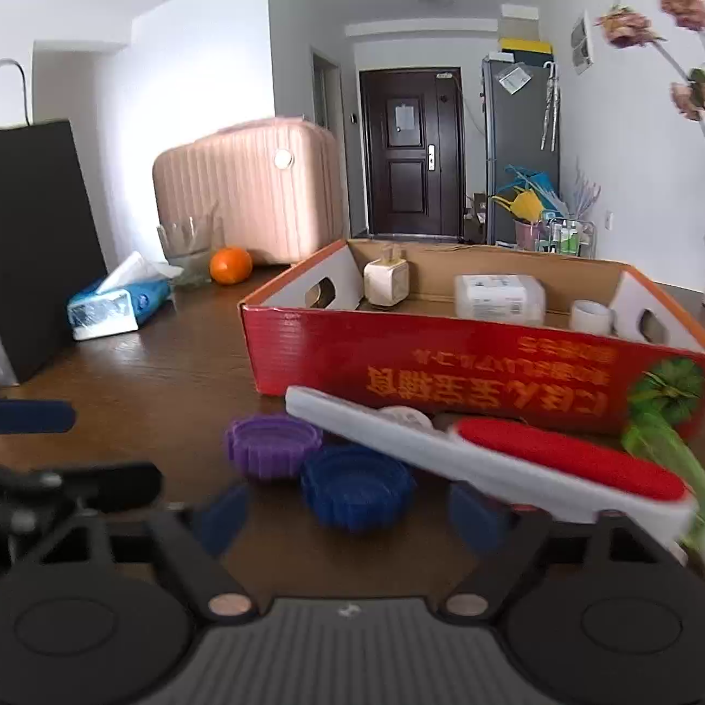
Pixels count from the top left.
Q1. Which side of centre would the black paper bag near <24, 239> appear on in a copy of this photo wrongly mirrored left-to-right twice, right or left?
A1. left

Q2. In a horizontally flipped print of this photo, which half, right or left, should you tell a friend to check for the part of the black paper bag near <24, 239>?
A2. right

